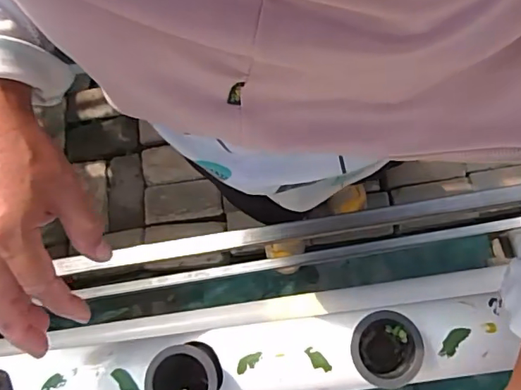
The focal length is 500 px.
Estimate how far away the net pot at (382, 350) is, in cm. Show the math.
Edges: (386, 310), (386, 389)
Real size ≈ 6.2 cm
Size in the image = 389 - 310 = 79 px
Distance = focal length × real size / size in the image = 500 × 6.2 / 79 = 39.2 cm
